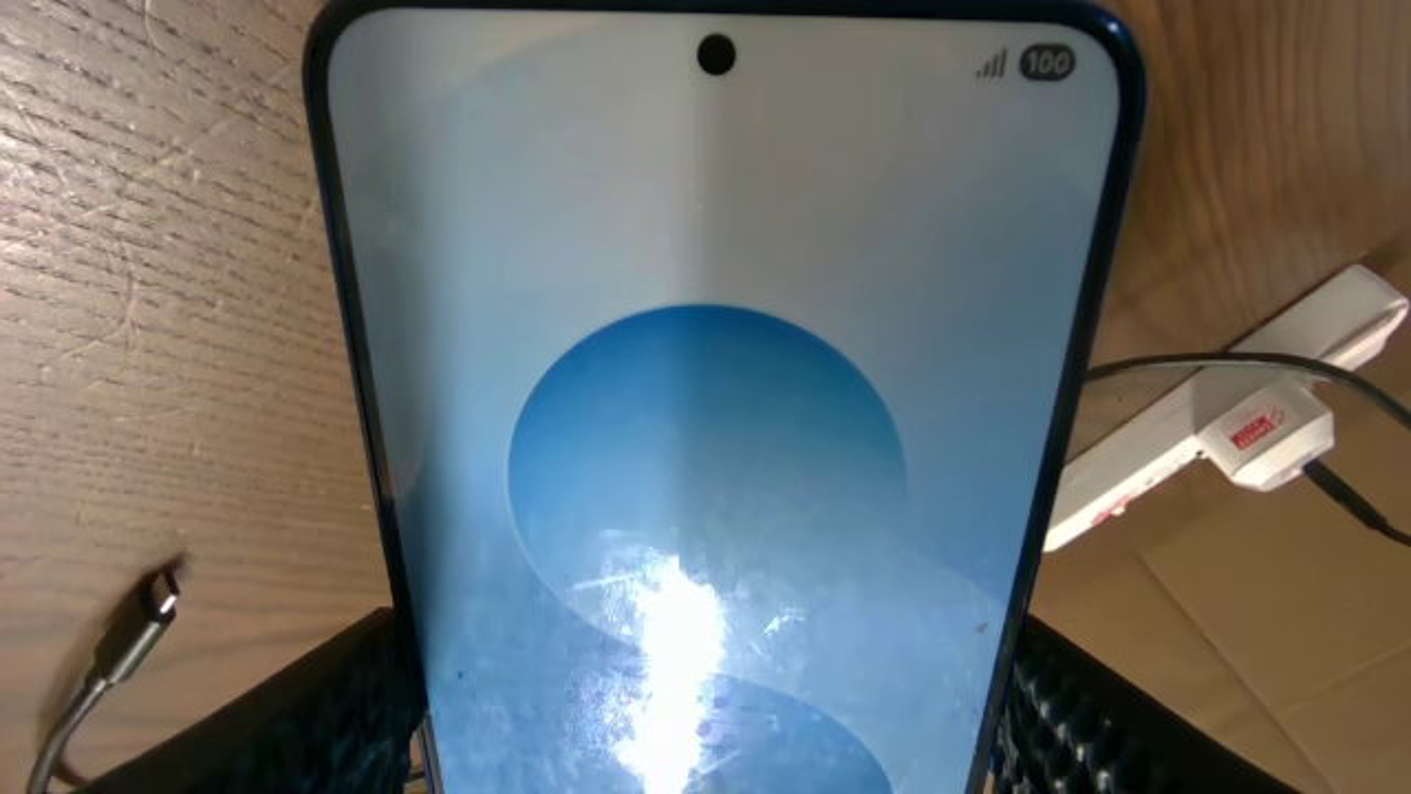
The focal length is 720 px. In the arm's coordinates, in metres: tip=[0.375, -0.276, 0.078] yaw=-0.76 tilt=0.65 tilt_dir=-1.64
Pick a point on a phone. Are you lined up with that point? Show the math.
Phone: pixel (722, 223)
Going straight down, the gripper lands at: (703, 651)
Gap right in the image ≈ 0.012 m
Gap up in the image ≈ 0.053 m
Image right, in the arm's axes = (cos(yaw), sin(yaw)) = (cos(-0.76), sin(-0.76)) = (0.725, -0.689)
Image up, in the arm's axes = (-sin(yaw), cos(yaw)) = (0.689, 0.725)
Move = gap right * image right + gap up * image up = 0.012 * (0.725, -0.689) + 0.053 * (0.689, 0.725) = (0.045, 0.030) m
Goal = tip + move = (0.375, -0.276) + (0.045, 0.030) = (0.420, -0.246) m
Length of the move = sqrt(0.045^2 + 0.030^2) = 0.054 m
Lined up (within 0.02 m)? 0.054 >= 0.02, so no
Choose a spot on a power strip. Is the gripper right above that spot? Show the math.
Power strip: pixel (1242, 417)
Going straight down, the gripper lands at: (703, 651)
Gap right in the image ≈ 0.298 m
Gap up in the image ≈ -0.179 m, after correcting for the viewing angle (in raw pixels, the point is above the landing spot)
Image right, in the arm's axes = (cos(yaw), sin(yaw)) = (cos(-0.76), sin(-0.76)) = (0.725, -0.689)
Image up, in the arm's axes = (-sin(yaw), cos(yaw)) = (0.689, 0.725)
Move = gap right * image right + gap up * image up = 0.298 * (0.725, -0.689) + (-0.179) * (0.689, 0.725) = (0.093, -0.335) m
Goal = tip + move = (0.375, -0.276) + (0.093, -0.335) = (0.468, -0.611) m
Length of the move = sqrt(0.093^2 + (-0.335)^2) = 0.348 m
Lined up (within 0.02 m)? 0.348 >= 0.02, so no
